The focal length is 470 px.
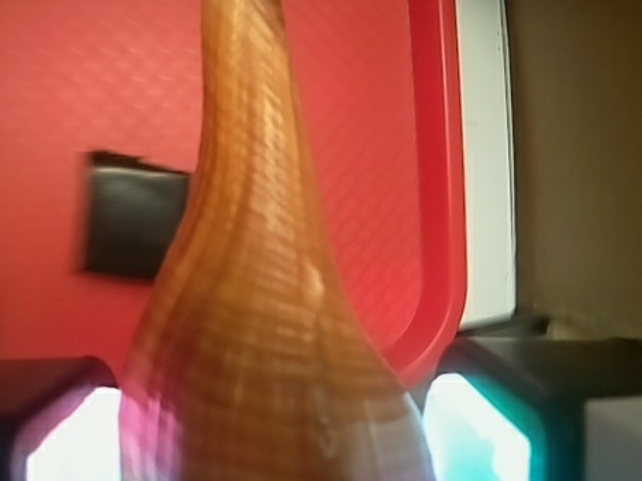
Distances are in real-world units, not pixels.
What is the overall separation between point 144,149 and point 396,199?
129 mm

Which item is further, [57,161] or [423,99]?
[423,99]

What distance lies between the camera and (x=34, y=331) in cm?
18.0

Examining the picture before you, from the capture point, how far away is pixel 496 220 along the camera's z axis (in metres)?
0.295

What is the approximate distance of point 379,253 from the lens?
247 millimetres

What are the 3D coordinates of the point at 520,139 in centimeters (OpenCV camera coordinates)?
(11.9, -6.0, 28.8)

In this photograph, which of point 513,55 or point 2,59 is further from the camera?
point 513,55

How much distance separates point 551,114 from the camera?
266 millimetres

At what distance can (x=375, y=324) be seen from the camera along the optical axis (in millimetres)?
253

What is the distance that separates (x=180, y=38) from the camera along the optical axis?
0.188 meters

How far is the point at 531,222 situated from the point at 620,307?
6.7 cm

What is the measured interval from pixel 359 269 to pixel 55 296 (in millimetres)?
144

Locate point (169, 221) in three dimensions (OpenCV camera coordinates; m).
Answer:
(-0.059, -0.007, 0.177)

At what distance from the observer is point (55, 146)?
174 mm

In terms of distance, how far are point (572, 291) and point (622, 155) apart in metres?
0.084

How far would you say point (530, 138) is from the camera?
11.06 inches

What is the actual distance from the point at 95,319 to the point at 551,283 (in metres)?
0.255

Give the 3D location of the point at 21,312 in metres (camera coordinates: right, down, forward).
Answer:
(-0.123, 0.031, 0.177)

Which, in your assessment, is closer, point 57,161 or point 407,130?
point 57,161

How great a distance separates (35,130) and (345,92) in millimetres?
141

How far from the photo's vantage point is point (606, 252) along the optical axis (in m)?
0.254
